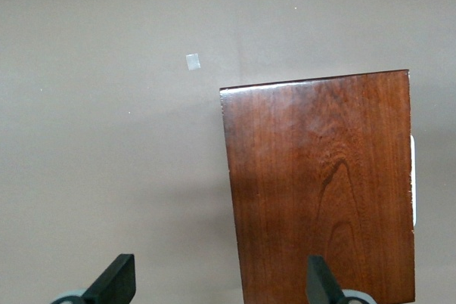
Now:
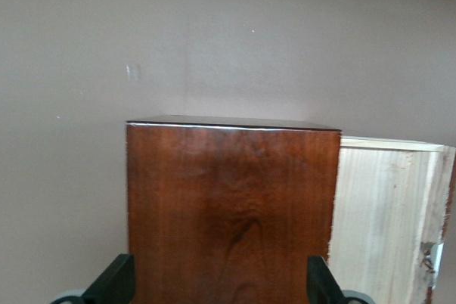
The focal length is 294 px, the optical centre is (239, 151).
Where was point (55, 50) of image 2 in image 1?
[121, 52]
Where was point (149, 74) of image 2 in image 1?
[206, 61]
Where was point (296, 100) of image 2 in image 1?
[343, 65]
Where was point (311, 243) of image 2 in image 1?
[394, 175]
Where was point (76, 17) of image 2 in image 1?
[136, 20]
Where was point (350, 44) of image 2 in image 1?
[386, 6]
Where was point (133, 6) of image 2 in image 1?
[185, 2]
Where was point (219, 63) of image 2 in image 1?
[269, 42]
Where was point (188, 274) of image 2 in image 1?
[288, 219]
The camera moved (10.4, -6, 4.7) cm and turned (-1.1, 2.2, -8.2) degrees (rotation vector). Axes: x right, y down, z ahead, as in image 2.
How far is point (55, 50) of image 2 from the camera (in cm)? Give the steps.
Same point in image 1: (121, 52)
Lens distortion: small
Corrected for the turn = (121, 52) rotated by (1.1, -2.2, 8.2) degrees = (123, 27)
Shift in x = 123 − 55 = 68 px
Pixels from centre = 123 − 239 = -116 px
Depth = (focal length × move right − pixels from centre × move ahead) ÷ shift = (294 × 10.4 − (-116) × 4.7) ÷ 68 = (3057.6 − (-545.2)) ÷ 68 = 3602.8 ÷ 68 = 53.0 cm
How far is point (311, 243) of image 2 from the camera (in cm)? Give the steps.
Same point in image 1: (394, 175)
Lens distortion: small
Corrected for the turn = (394, 175) rotated by (1.1, -2.2, 8.2) degrees = (375, 190)
Shift in x = 375 − 311 = 64 px
Pixels from centre = 375 − 239 = 136 px
Depth = (focal length × move right − pixels from centre × move ahead) ÷ shift = (294 × 10.4 − 136 × 4.7) ÷ 64 = (3057.6 − 639.2) ÷ 64 = 2418.4 ÷ 64 = 37.8 cm
